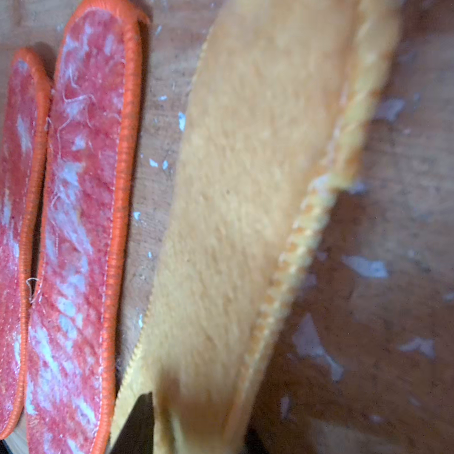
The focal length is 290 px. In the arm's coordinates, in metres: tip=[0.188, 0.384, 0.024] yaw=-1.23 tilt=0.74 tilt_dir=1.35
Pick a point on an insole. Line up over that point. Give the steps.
Insole: pixel (0, 307)
Where the gripper would land: (188, 408)
Offset right in the picture ≈ -0.153 m
Offset up in the picture ≈ 0.002 m
Picture right, in the arm's axes = (cos(yaw), sin(yaw)) = (cos(-1.23), sin(-1.23)) = (0.334, -0.942)
Picture up, in the arm's axes = (-sin(yaw), cos(yaw)) = (0.942, 0.334)
Move = offset right × picture right + offset up × picture up = -0.153 × (0.334, -0.942) + 0.002 × (0.942, 0.334) = (-0.049, 0.145) m
New position = tip + move = (0.188, 0.384) + (-0.049, 0.145) = (0.139, 0.529) m
Length of the move = √((-0.049)² + 0.145²) = 0.153 m
Lined up before the move (within 0.02 m)? 0.153 ≥ 0.02, so no
